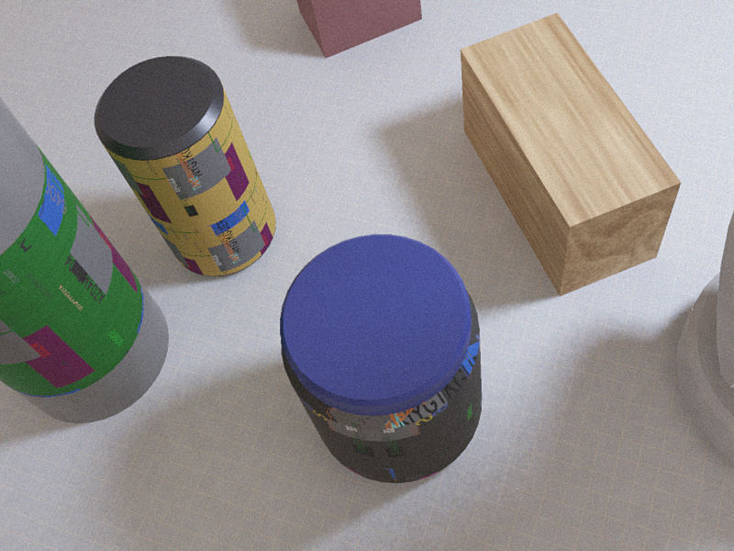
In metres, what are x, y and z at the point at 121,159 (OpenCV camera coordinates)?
(-0.119, -0.056, 0.403)

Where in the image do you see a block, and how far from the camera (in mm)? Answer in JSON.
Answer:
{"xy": [565, 153], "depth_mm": 422}

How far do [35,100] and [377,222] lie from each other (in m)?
0.27

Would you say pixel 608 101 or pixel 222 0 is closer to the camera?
pixel 608 101

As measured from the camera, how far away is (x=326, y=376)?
0.34 m

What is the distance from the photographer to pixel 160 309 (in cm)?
48.5

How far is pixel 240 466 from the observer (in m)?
0.44

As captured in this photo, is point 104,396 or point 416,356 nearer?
point 416,356

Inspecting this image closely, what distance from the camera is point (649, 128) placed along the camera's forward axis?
0.51 meters

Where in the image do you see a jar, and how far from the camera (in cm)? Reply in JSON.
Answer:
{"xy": [384, 355], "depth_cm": 34.2}

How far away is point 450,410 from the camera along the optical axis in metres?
0.36

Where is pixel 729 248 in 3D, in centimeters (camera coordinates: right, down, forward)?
(16.6, -1.2, 38.1)

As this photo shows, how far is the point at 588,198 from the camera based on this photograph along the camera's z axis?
0.41 meters

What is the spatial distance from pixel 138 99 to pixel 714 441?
327mm

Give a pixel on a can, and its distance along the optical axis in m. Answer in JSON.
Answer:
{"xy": [187, 163], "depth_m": 0.404}

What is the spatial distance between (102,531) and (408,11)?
380 mm

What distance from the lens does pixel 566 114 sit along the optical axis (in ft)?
1.42

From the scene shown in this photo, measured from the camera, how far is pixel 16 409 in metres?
0.47

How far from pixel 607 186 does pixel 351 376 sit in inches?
6.53

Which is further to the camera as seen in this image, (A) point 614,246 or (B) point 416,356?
(A) point 614,246
